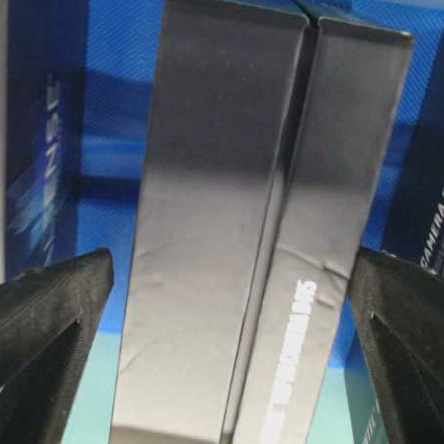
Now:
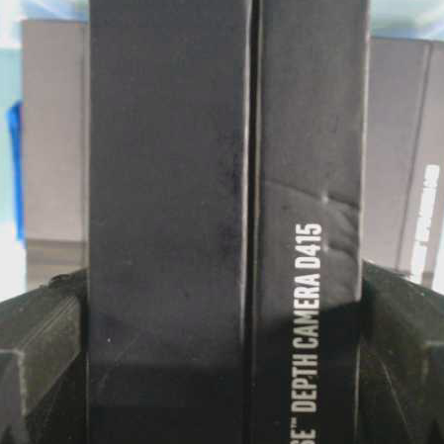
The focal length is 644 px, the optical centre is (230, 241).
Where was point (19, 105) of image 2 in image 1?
out of view
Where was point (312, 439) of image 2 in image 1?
out of view
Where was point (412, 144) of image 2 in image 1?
out of view
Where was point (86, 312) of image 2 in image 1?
on the gripper
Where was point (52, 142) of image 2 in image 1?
out of view
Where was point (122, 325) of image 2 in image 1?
moved
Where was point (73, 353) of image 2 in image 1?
on the gripper
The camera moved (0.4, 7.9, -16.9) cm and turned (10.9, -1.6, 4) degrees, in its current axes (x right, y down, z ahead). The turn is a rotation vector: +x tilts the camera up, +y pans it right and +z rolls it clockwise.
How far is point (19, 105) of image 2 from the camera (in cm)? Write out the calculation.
Same point in image 1: out of view, so can't triangulate
Estimated depth ≈ 38.7 cm
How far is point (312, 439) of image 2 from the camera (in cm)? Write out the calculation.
Same point in image 1: out of view, so can't triangulate
Estimated depth ≈ 12.9 cm
